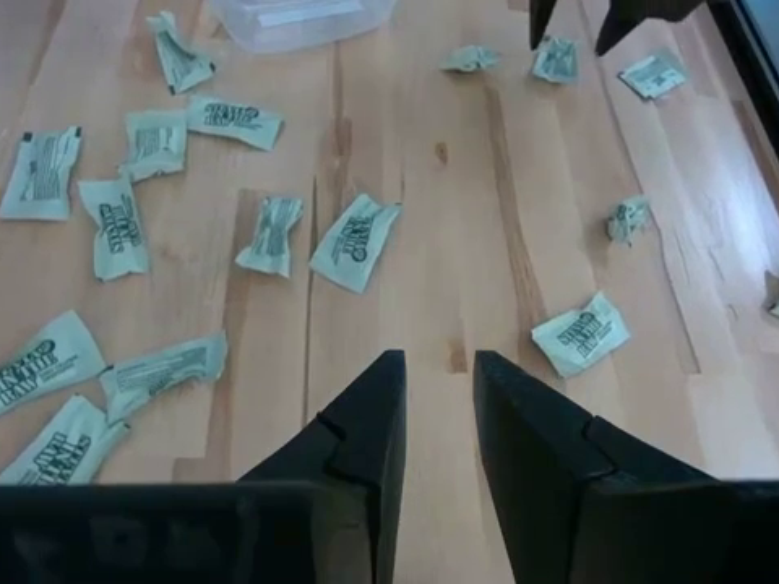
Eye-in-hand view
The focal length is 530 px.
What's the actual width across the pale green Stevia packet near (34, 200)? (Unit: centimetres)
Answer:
roughly 3.2 centimetres
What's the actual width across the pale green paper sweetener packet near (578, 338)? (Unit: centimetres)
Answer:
roughly 3.2 centimetres
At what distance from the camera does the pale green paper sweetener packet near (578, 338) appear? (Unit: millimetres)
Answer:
Around 304 millimetres.
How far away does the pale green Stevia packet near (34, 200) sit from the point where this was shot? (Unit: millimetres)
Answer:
The depth is 284 millimetres.
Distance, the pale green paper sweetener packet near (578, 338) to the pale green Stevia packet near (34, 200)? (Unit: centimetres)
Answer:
Close to 31.1 centimetres.
